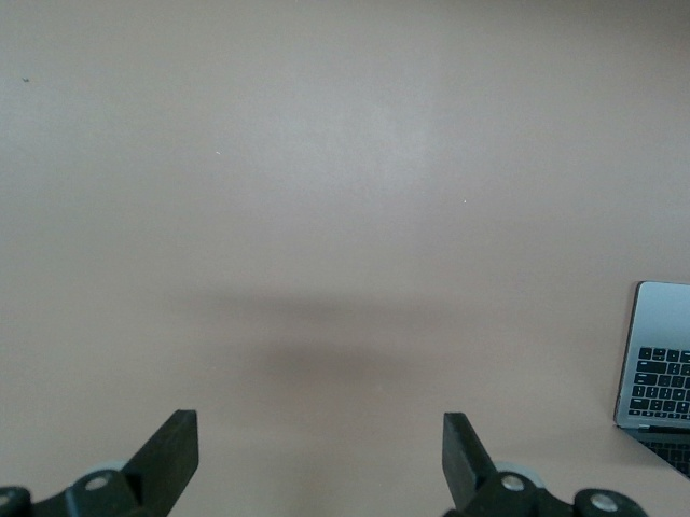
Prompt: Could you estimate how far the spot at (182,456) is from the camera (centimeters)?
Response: That's 13.7 cm.

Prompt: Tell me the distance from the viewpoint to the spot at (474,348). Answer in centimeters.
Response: Around 57.5 cm.

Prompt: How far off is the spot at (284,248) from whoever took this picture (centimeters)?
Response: The camera is 55.7 cm from the spot at (284,248).

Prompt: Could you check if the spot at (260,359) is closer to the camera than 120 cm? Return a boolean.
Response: True

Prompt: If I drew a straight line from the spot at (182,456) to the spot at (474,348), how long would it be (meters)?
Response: Just about 0.498 m.

